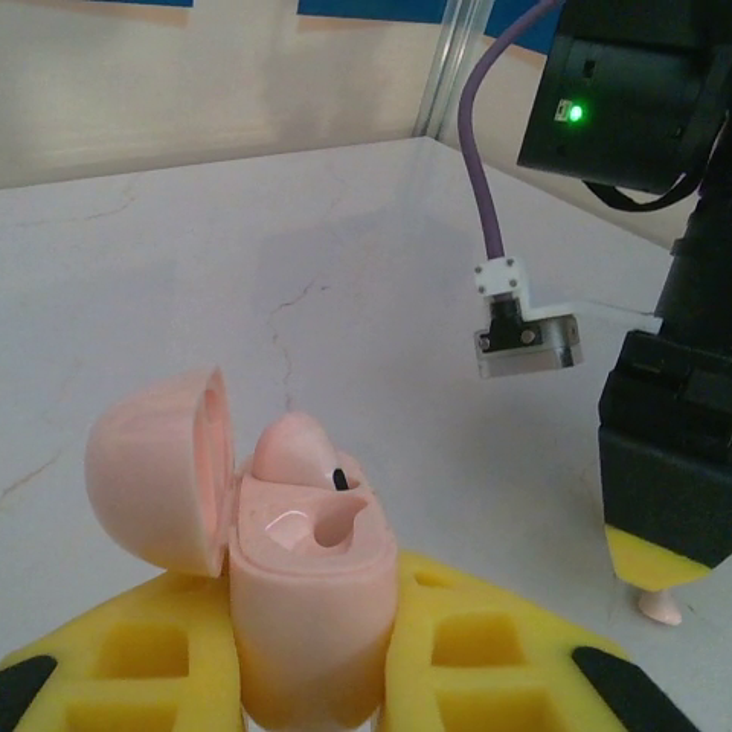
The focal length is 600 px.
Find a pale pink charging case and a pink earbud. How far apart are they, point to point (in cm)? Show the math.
Pale pink charging case: at (307, 603), depth ≈ 6.3 cm
Pink earbud: at (659, 610), depth ≈ 26.0 cm
Gap in the image plane ≈ 17.6 cm
Depth gap = 26.0 - 6.3 = 19.7 cm
Straight-line distance = √(gap in the image plane² + depth gap²) = √(17.6² + 19.7²) = 26.4 cm
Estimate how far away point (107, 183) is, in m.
0.504
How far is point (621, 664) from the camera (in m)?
0.060
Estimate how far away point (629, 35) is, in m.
0.205
